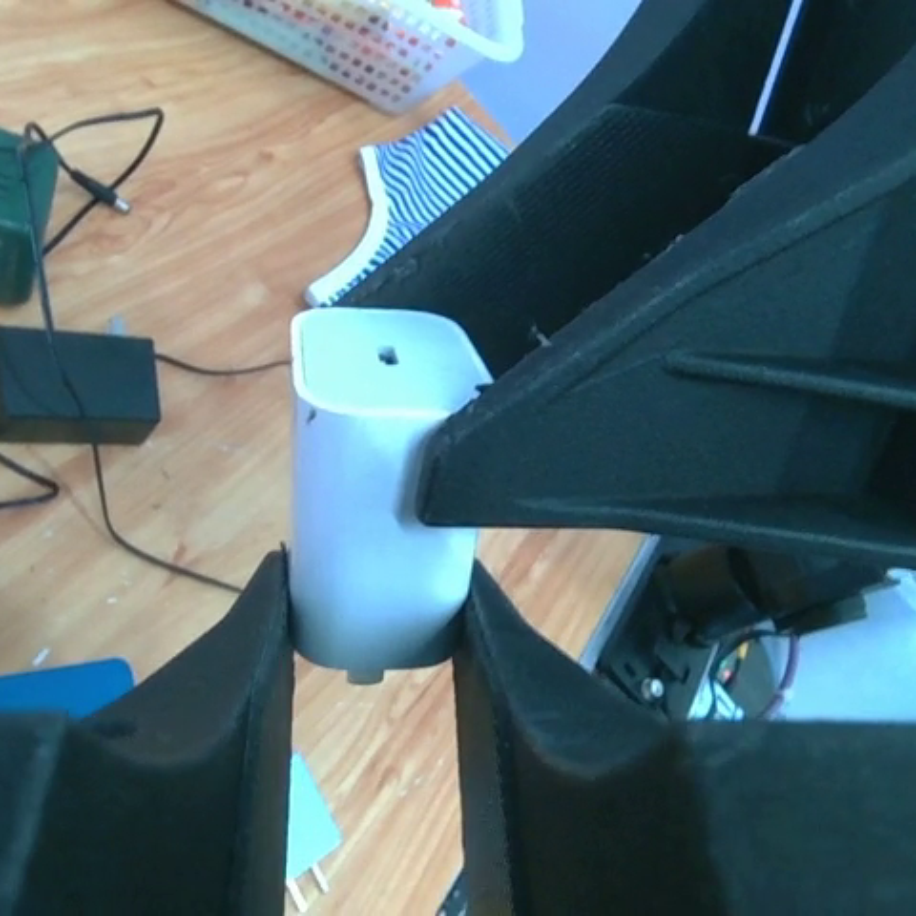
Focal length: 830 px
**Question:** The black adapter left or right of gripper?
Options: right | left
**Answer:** left

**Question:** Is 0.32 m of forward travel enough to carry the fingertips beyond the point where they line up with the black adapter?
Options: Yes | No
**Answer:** Yes

